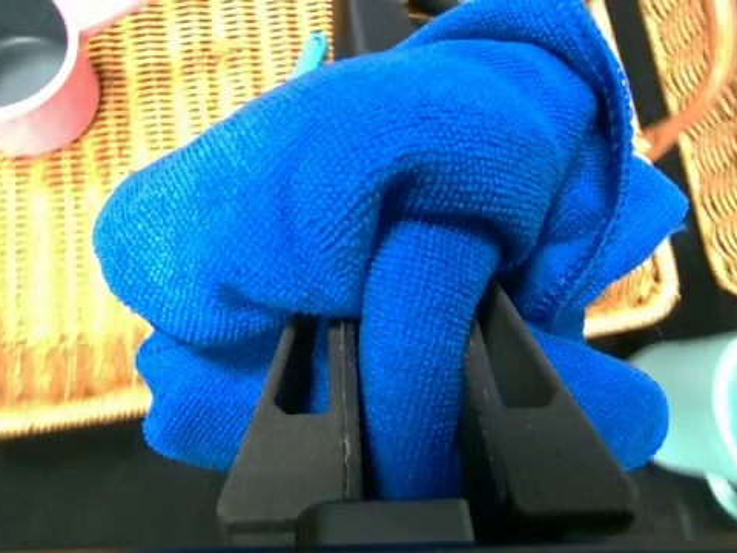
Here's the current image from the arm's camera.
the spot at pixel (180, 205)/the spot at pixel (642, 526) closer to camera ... The spot at pixel (180, 205).
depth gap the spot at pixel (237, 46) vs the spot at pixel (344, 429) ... 24.7 cm.
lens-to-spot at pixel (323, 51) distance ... 31.6 cm.
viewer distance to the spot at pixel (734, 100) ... 33.6 cm.
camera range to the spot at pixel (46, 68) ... 29.6 cm.
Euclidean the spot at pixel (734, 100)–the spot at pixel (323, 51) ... 27.5 cm.
